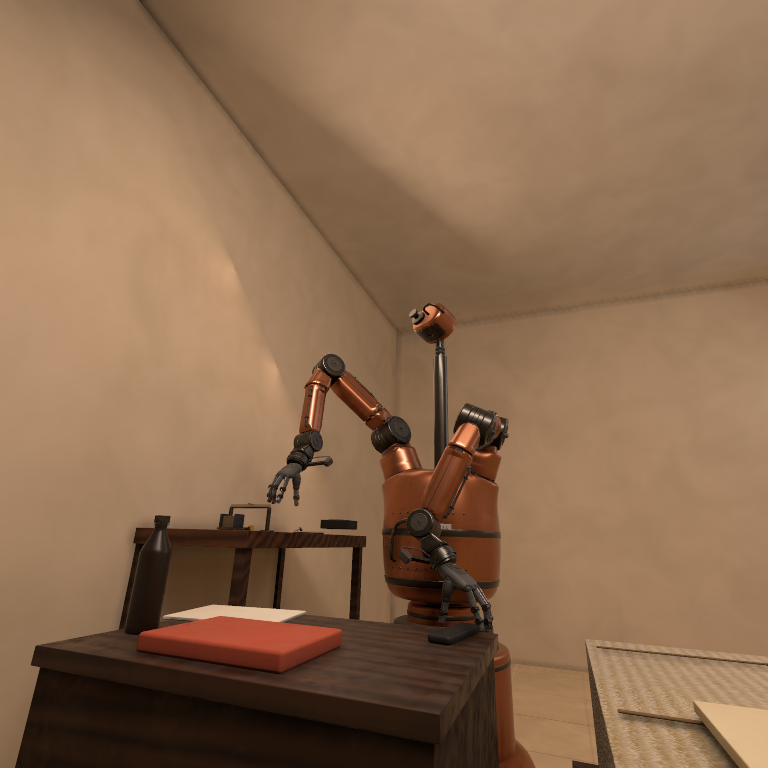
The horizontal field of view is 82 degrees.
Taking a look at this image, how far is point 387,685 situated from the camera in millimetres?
595

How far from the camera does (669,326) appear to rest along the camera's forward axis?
3.420m

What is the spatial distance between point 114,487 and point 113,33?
1.584 metres

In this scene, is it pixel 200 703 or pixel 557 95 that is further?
pixel 557 95

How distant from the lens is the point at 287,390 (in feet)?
7.856

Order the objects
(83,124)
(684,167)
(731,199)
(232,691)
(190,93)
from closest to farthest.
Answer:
(232,691) < (83,124) < (190,93) < (684,167) < (731,199)

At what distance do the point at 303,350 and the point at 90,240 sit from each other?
1300 mm

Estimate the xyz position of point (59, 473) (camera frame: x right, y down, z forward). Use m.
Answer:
(-0.924, 0.255, 1.254)

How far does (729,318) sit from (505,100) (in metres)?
2.522

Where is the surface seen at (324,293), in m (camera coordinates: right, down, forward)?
(-0.394, -0.600, 2.918)

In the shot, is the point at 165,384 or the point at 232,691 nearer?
the point at 232,691

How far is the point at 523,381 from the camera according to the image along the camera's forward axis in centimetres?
368.9

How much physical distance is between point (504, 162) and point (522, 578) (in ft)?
9.093

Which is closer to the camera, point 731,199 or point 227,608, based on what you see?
point 227,608

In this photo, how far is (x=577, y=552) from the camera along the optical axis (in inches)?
124.07

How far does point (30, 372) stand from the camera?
1208mm

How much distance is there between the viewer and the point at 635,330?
3501 millimetres

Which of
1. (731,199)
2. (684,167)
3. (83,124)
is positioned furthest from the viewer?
(731,199)

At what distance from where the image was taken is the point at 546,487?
3.362m

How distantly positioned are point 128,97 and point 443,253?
2024mm

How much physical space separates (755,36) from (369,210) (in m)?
1.864

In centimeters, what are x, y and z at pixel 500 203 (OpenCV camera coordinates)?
(69.6, -107.8, 263.2)

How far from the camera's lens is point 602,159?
231.1cm
